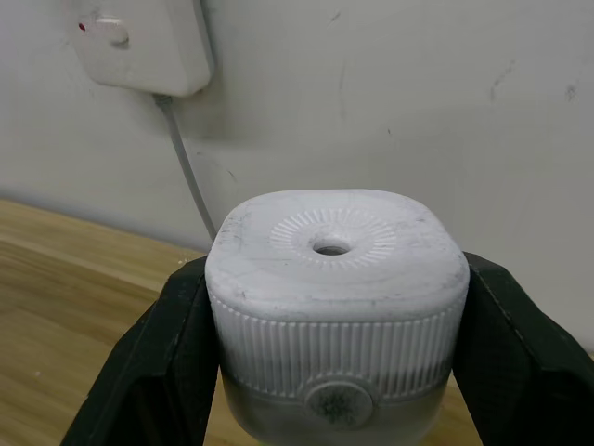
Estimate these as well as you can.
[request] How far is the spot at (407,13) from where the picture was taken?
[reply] Approximately 165 mm.
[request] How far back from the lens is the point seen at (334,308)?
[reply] Approximately 64 mm.
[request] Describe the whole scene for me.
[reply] A white, rounded plastic object with a small hole in its top and a ribbed band around it is up close, between dark gripper fingers. Behind it is a wood-grain surface against a scuffed pale wall. A white switch box is on the wall at upper left, with a grey cable running down from it.
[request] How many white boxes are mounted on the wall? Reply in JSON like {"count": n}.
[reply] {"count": 1}
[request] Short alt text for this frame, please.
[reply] A white rounded plastic object with a ribbed band sits between black gripper fingers above a wooden surface.
